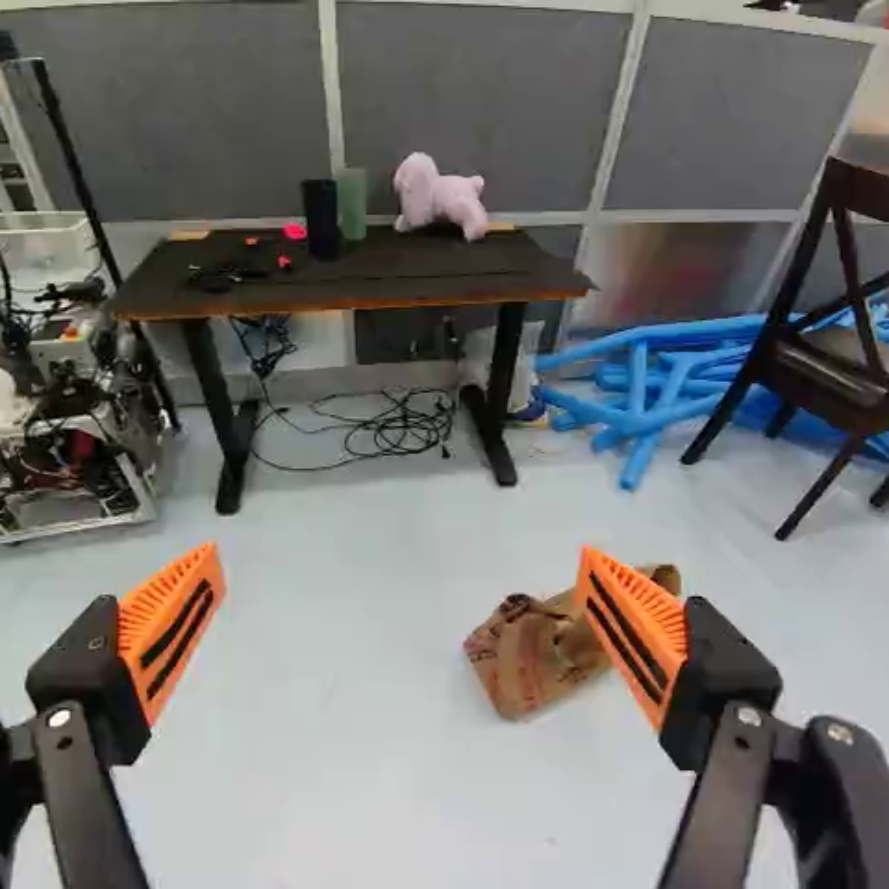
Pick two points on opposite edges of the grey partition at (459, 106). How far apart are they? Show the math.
Actual size ~ 74.6 cm
Edges: (342, 101), (609, 114)
Size in the image = sqrt((609 - 342)**2 + (114 - 101)**2) = 267 px
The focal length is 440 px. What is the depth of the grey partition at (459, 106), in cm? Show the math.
Distance from the camera = focal length * actual size / size in the image = 440 * 74.6 / 267 = 122.9 cm
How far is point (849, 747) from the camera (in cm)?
9.5
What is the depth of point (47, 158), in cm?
115.3
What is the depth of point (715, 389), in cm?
165.5
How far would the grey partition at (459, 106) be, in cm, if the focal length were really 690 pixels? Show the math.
Distance from the camera = focal length * actual size / size in the image = 690 * 74.6 / 267 = 192.8 cm
